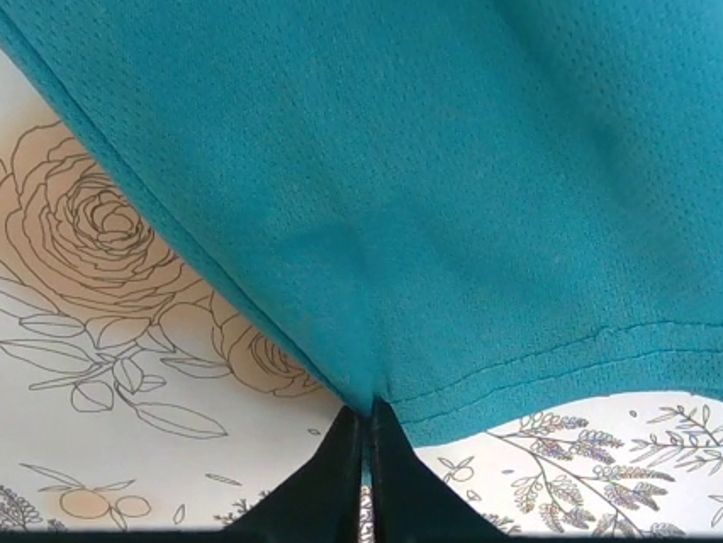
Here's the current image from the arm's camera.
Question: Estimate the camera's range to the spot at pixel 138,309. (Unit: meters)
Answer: About 0.124 m.

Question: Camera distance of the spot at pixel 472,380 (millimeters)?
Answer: It's about 144 mm away.

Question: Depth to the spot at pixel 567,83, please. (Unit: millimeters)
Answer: 106 mm.

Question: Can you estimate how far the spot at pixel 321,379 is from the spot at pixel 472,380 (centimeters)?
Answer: It comes to 3.3 cm.

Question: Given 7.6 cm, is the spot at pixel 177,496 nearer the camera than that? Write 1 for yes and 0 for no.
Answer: 0

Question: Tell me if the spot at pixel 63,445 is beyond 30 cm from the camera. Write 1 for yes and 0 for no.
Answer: 0

